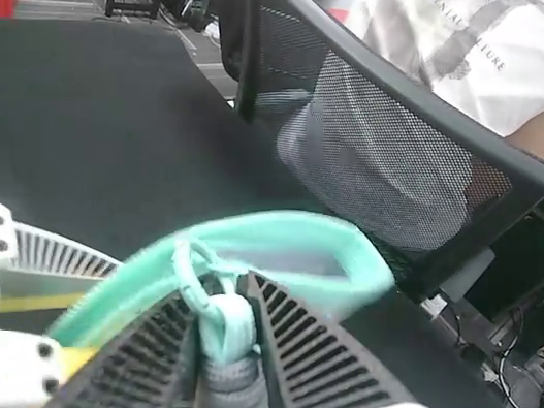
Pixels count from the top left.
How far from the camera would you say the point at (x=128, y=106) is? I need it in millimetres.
547 mm
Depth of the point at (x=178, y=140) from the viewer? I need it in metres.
0.541 m
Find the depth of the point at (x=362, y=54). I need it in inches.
18.8 in
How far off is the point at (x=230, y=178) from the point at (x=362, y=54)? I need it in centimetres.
19.3 cm
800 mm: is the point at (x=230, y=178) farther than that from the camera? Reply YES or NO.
NO
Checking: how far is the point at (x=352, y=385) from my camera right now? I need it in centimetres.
8.8 cm
